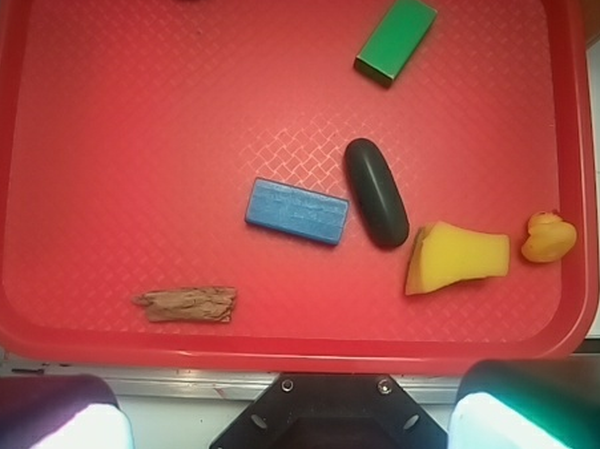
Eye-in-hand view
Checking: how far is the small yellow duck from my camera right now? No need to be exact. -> 282 mm.
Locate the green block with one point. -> (394,39)
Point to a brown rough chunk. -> (188,304)
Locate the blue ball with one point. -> I can't spot any blue ball.
